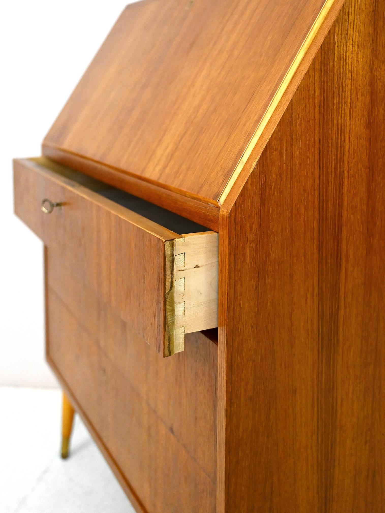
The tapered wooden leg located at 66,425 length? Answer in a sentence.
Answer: Measured end to end, the tapered wooden leg located at 66,425 is approximately 19.7cm.
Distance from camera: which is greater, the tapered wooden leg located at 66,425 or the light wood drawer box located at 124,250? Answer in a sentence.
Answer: Between the tapered wooden leg located at 66,425 and the light wood drawer box located at 124,250, the more distant from the lens is the tapered wooden leg.
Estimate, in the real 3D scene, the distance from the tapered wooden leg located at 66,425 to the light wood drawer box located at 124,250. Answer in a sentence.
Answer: The Euclidean distance from the tapered wooden leg located at 66,425 to the light wood drawer box located at 124,250 measures 124.3cm.
